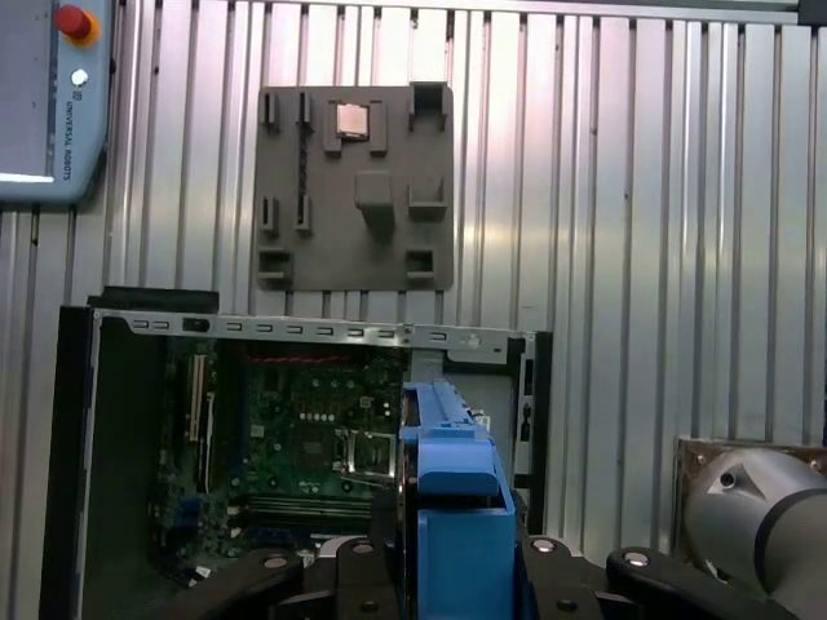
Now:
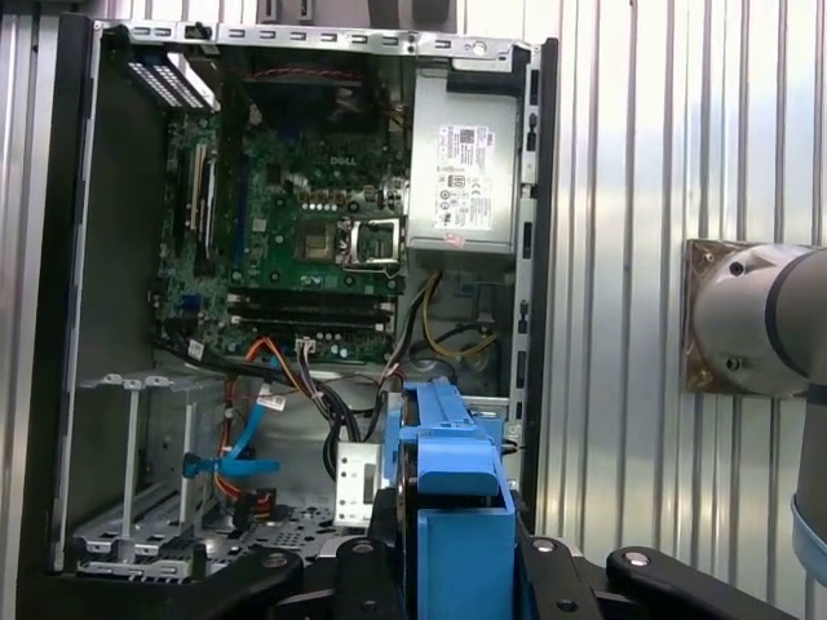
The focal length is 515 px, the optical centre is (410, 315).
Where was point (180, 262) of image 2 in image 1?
[179, 470]
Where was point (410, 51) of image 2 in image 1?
[405, 342]
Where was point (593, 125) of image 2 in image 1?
[588, 321]
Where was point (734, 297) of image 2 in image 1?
[724, 515]
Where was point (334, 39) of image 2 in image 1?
[330, 332]
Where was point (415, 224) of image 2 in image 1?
hidden
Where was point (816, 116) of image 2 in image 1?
[805, 312]
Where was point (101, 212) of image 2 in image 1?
[102, 483]
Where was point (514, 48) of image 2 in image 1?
[509, 340]
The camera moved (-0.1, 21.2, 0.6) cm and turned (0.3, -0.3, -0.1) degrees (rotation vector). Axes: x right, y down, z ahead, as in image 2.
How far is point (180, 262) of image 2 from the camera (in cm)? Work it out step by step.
In image 1: (179, 470)
Lens distortion: small
Without the rotation = (179, 470) rotated by (-0.3, 0.3, 0.1) degrees = (182, 472)
Disparity in y = 472 − 262 = 210 px
Pixels from centre = 472 − 315 = 157 px
Depth = (focal length × move down − pixels from centre × move ahead) / disparity = (515 × 21.2 − 157 × 0.6) / 210 = (10918 − 94.2) / 210 = 10823.8 / 210 = 51.5 cm
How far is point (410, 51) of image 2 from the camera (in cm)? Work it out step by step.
In image 1: (405, 342)
Lens distortion: small
Without the rotation = (405, 342) rotated by (-0.3, 0.3, 0.1) degrees = (408, 345)
Disparity in y = 345 − 51 = 294 px
Pixels from centre = 345 − 315 = 30 px
Depth = (focal length × move down − pixels from centre × move ahead) / disparity = (515 × 21.2 − 30 × 0.6) / 294 = (10918 − 18) / 294 = 10900 / 294 = 37.1 cm
